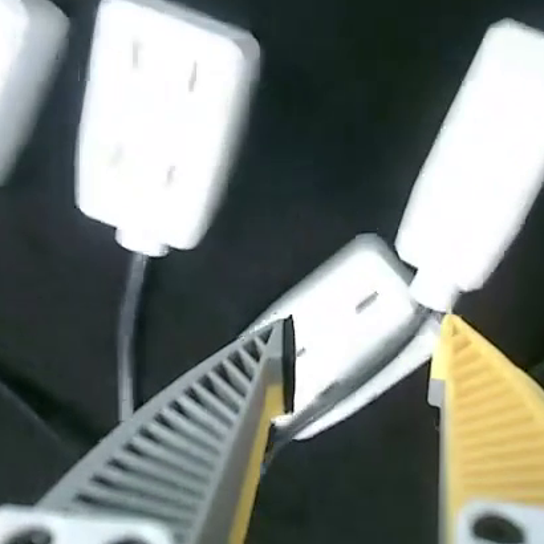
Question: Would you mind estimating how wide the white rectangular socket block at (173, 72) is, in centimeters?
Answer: around 3.6 cm

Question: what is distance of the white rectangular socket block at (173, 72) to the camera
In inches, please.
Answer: around 5.4 in

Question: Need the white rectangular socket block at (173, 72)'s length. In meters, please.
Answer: around 0.058 m

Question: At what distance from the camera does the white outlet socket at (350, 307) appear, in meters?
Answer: around 0.156 m

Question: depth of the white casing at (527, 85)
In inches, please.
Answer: around 4.8 in

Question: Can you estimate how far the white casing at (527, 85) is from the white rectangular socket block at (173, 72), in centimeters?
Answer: around 7.6 cm

